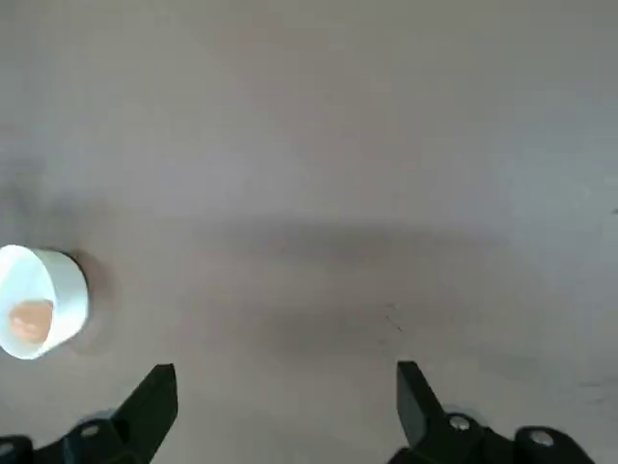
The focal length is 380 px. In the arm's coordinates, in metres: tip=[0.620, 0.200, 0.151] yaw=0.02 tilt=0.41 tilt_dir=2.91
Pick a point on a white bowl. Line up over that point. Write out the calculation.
White bowl: at (33, 273)
Going straight down, the gripper lands at: (372, 300)
Offset right in the picture ≈ -0.381 m
Offset up in the picture ≈ 0.009 m
Picture right, in the arm's axes = (cos(yaw), sin(yaw)) = (cos(0.02), sin(0.02)) = (1.000, 0.020)
Picture up, in the arm's axes = (-sin(yaw), cos(yaw)) = (-0.020, 1.000)
Move = offset right · picture right + offset up · picture up = -0.381 · (1.000, 0.020) + 0.009 · (-0.020, 1.000) = (-0.381, 0.001) m
New position = tip + move = (0.620, 0.200) + (-0.381, 0.001) = (0.239, 0.201) m
Distance to move = √((-0.381)² + 0.001²) = 0.381 m
Already lined up (within 0.02 m)? 0.381 ≥ 0.02, so no
